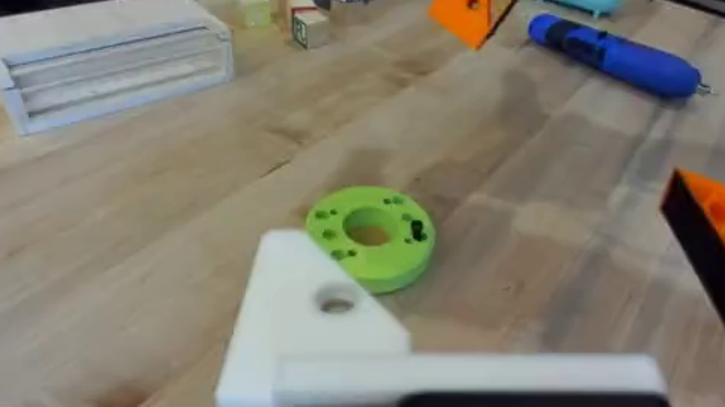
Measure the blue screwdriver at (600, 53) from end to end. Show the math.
Actual size ≈ 22.8 cm
Edge pixels: (527, 29), (712, 90)
Size in the image = √((712 - 527)² + (90 - 29)²) = 195 px
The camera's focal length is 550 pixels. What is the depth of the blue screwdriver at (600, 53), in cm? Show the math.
Distance from the camera = focal length × actual size / size in the image = 550 × 22.8 / 195 = 64.3 cm
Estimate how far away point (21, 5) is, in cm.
131.1
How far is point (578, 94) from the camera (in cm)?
59.8
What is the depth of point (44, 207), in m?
0.378
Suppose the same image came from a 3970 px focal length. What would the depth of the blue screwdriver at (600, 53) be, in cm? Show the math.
Distance from the camera = focal length × actual size / size in the image = 3970 × 22.8 / 195 = 464.2 cm
